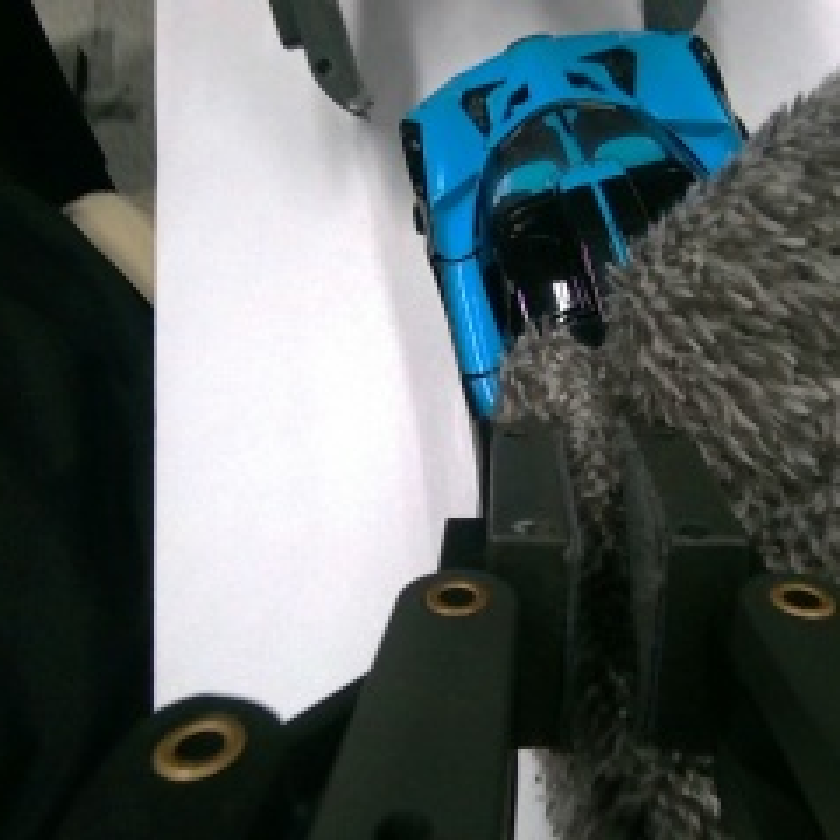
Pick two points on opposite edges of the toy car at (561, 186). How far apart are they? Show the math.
Actual size ≈ 7.0 cm
Edge pixels: (435, 272), (719, 80)
Size in the image = √((719 − 435)² + (272 − 80)²) = 343 px
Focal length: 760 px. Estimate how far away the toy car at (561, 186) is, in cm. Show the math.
Distance from the camera = focal length × actual size ÷ size in the image = 760 × 7.0 ÷ 343 = 15.5 cm
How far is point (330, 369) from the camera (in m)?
0.16
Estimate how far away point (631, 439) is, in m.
0.09
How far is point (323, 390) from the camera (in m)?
0.16
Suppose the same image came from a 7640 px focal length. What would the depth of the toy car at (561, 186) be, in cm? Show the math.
Distance from the camera = focal length × actual size ÷ size in the image = 7640 × 7.0 ÷ 343 = 155.9 cm
